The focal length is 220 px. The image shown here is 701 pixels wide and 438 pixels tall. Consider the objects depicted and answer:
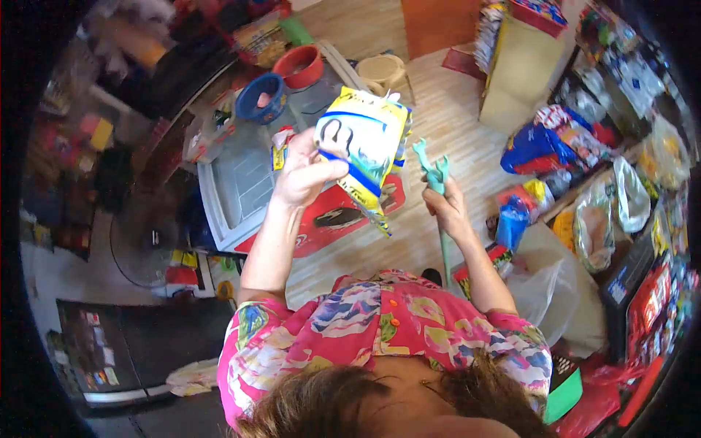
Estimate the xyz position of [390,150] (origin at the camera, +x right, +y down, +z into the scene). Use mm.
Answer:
(26, -63, 203)

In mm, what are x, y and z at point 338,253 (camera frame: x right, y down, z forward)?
(-153, 222, 1368)

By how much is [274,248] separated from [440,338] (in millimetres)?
248

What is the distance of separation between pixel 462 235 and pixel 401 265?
3.874ft

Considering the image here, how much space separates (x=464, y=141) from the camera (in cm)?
133.7

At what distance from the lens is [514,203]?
77.7 cm

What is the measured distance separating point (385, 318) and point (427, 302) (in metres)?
0.08

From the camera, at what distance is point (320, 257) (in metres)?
1.36

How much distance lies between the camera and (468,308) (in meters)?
0.29

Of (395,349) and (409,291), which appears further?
(409,291)

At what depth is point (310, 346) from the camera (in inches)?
8.32

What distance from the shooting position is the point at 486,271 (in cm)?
33.4

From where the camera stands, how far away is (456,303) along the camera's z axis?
0.30 meters

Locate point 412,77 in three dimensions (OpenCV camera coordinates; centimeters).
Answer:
(39.8, -111.8, 151.0)

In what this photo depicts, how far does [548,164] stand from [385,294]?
1171 mm

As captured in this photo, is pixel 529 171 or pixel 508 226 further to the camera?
pixel 529 171

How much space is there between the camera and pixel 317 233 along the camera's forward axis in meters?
1.00

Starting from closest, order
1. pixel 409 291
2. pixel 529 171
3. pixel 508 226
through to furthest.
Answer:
pixel 409 291, pixel 508 226, pixel 529 171

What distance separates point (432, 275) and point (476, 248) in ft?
3.03

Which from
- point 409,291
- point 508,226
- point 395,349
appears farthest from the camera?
point 508,226

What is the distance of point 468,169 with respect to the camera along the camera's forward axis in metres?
1.30

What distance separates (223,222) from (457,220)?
792mm
